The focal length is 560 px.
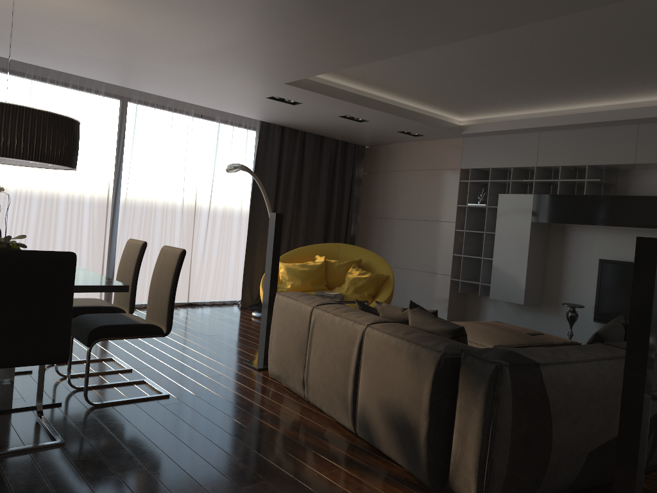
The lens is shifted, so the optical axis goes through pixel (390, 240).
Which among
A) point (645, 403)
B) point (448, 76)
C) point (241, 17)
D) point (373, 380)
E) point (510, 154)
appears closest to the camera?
point (645, 403)

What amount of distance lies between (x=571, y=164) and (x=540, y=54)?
2.02 metres

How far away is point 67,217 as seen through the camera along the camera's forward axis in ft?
20.2

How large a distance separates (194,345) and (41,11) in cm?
291

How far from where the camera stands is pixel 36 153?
3.22 m

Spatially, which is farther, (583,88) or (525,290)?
(525,290)

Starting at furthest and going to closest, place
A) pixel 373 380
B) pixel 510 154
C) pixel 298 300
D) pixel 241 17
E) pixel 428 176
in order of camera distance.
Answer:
pixel 428 176 > pixel 510 154 > pixel 298 300 > pixel 241 17 > pixel 373 380

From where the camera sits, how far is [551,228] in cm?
675

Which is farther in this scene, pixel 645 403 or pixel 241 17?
pixel 241 17

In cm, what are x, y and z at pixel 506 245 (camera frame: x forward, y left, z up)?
(675, -139, -6)

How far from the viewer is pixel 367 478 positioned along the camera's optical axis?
8.95ft

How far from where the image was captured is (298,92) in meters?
5.61

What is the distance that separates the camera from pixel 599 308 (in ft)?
20.1

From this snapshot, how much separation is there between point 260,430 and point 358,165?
619 cm

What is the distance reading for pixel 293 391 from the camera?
4028mm

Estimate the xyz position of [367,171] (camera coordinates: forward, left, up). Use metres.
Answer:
(8.91, 0.37, 1.09)

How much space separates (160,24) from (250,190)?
412cm

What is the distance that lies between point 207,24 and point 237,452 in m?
2.77

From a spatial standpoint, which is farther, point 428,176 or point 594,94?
point 428,176

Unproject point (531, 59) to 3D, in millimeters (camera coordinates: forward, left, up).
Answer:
(4566, -1142, 1468)

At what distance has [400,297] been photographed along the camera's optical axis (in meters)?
8.01

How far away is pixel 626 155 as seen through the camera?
18.8ft

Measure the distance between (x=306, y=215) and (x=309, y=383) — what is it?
15.6 feet
